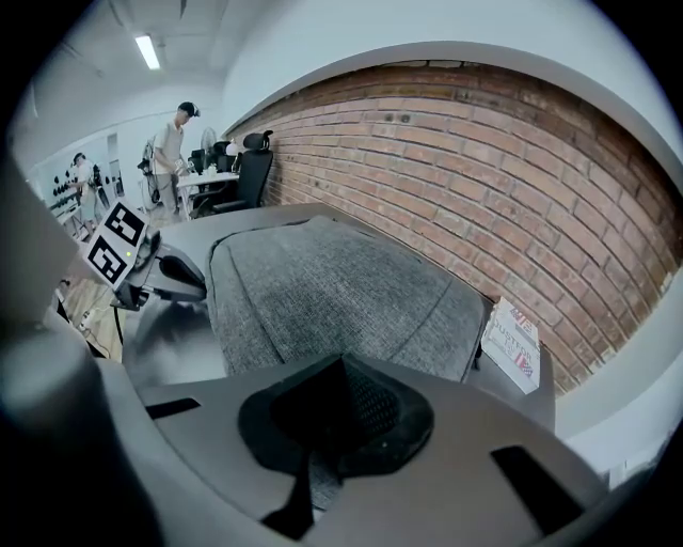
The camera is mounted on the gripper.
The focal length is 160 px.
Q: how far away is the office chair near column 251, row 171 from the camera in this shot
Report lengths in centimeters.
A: 108.0
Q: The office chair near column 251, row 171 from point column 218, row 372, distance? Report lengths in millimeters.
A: 1449
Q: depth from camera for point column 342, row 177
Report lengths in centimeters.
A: 70.8
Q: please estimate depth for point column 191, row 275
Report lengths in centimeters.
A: 20.5
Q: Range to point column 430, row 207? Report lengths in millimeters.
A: 478
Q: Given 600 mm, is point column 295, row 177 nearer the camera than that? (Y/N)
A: N
